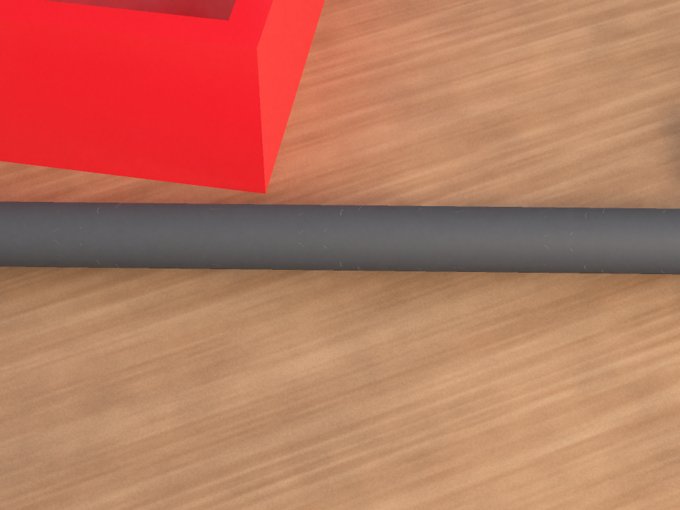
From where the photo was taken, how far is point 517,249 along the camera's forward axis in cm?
60.2

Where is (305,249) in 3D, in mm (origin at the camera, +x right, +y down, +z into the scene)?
(-13, -2, 604)

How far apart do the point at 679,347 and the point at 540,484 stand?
8.2cm

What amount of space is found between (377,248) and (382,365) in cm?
4.4

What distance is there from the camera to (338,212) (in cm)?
60.8

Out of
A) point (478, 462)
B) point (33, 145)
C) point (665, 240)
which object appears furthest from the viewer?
point (33, 145)

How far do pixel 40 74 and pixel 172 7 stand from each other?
118mm

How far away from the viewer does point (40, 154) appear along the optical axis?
65.8 cm

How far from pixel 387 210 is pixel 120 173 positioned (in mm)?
119

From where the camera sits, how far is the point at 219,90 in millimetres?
615

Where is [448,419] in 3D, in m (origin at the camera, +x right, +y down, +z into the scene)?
(0.038, 0.058, 0.573)

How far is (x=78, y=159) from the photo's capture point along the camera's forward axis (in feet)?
2.15

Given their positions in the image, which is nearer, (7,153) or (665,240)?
(665,240)

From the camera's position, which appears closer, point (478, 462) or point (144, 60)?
point (478, 462)

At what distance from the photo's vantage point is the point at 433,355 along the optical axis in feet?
1.94

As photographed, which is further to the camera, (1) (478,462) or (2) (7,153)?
(2) (7,153)

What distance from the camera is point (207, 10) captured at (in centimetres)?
72.6

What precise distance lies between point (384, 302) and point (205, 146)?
96 millimetres

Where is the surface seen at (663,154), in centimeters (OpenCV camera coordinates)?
(13.2, -4.1, 66.5)

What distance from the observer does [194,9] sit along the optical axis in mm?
727

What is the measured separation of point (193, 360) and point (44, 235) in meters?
0.07

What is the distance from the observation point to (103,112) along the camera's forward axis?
635mm

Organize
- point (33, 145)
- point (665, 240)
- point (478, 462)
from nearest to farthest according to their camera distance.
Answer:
1. point (478, 462)
2. point (665, 240)
3. point (33, 145)
